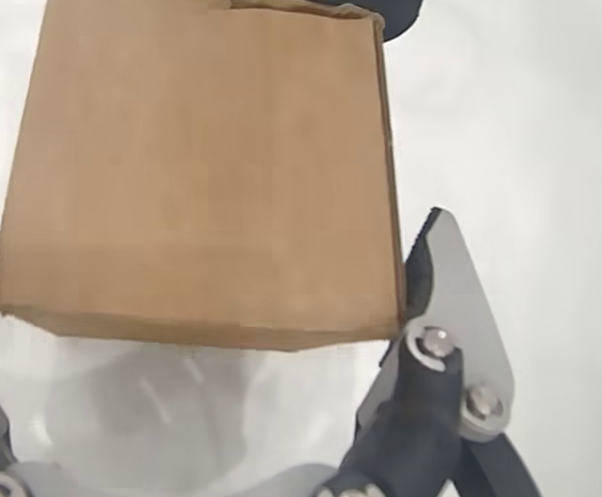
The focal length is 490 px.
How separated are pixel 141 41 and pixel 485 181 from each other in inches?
6.67

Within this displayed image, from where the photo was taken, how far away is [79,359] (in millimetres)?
157

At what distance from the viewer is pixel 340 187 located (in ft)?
0.346

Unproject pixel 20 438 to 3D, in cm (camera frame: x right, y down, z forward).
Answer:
(-8.9, 6.3, 14.6)

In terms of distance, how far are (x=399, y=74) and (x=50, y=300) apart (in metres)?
0.193

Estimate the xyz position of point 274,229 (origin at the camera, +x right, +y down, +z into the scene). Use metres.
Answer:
(-0.005, -0.004, 0.099)

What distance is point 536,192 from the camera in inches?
9.19

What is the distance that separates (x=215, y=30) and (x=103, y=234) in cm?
5.4

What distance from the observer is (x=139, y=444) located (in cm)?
15.7

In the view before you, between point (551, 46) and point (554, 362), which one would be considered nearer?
point (554, 362)

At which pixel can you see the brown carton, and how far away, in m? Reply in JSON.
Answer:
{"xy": [198, 174], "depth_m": 0.097}

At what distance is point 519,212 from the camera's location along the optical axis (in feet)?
0.747

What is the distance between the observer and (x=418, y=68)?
234 millimetres

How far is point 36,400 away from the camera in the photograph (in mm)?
150

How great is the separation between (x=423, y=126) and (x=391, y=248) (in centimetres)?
13.4

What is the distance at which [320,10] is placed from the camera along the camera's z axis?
0.136 meters

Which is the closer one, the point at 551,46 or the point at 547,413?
the point at 547,413

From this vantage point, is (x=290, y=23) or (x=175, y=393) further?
(x=175, y=393)
